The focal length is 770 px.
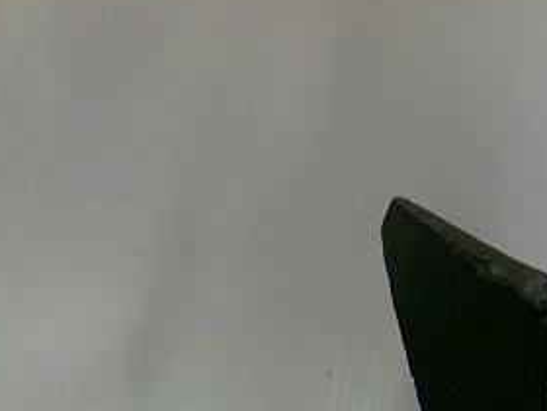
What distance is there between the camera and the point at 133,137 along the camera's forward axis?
1.443 ft

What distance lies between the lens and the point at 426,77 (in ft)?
1.31

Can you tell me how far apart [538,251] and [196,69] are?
0.20 metres

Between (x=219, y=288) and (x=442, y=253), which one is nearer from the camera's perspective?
(x=442, y=253)

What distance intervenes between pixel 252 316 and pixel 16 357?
5.42 inches

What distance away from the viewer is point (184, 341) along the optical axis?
0.40 metres

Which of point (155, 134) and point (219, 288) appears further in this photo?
point (155, 134)

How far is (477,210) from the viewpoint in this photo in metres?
0.37

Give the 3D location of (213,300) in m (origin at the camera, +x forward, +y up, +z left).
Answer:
(0.397, -0.047, 0.031)

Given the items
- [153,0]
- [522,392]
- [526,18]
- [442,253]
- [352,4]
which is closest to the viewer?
[522,392]

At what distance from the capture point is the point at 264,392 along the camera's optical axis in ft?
1.24

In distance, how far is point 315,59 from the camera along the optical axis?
42.0 cm

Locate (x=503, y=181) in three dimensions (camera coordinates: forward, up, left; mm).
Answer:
(373, 13, -105)

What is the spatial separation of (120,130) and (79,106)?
36mm

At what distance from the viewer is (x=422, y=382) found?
0.14 meters

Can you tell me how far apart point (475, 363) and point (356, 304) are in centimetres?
26.2

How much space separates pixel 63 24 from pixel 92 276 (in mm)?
173

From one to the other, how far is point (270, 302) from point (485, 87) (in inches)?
5.87

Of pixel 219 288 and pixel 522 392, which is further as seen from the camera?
pixel 219 288

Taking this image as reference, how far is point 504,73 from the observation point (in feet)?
1.27

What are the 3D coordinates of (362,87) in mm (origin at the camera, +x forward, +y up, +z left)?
(407, 62, -46)

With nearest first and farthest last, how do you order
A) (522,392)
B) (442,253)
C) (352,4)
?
(522,392), (442,253), (352,4)

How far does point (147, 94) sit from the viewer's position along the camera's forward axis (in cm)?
44.6
